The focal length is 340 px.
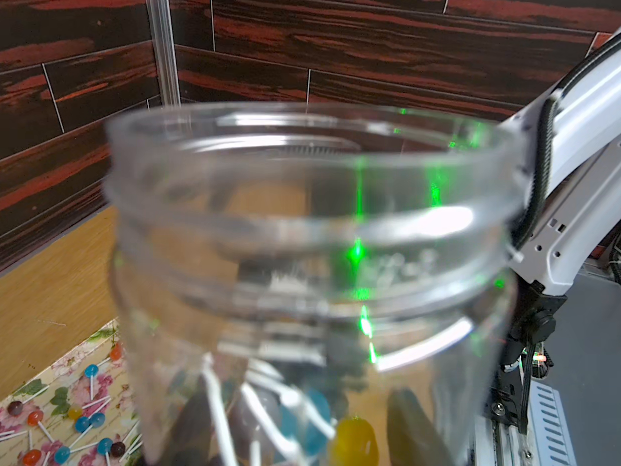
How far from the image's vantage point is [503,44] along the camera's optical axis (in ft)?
1.866

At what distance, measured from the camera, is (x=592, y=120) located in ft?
0.870

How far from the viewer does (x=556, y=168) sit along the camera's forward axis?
0.271m

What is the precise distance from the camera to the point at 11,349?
1.392 feet

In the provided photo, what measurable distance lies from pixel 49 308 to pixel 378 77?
0.663 metres

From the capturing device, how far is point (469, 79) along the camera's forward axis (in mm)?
605

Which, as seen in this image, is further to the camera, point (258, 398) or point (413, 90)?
point (413, 90)

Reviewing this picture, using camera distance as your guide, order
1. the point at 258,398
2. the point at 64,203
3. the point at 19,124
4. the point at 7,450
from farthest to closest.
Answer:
the point at 64,203, the point at 19,124, the point at 7,450, the point at 258,398

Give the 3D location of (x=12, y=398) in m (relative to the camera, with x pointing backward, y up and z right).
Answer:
(-0.375, -0.181, -0.349)

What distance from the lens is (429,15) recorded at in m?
0.575

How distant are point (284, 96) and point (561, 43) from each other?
0.480 meters

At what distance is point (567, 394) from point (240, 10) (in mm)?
801

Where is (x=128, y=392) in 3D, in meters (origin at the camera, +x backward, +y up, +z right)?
(-0.399, -0.182, -0.223)

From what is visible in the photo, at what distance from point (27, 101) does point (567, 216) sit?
75.1 centimetres

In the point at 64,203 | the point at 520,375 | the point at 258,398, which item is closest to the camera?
the point at 258,398

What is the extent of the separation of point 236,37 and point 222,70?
0.073 meters

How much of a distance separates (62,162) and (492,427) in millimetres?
771

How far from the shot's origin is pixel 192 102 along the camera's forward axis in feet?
2.568

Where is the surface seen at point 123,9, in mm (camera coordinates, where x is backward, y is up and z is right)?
(-624, 406, -365)

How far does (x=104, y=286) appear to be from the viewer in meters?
0.522

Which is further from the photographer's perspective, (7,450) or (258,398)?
(7,450)

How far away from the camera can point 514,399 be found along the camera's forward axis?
0.439m

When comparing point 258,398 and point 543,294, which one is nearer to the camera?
point 258,398
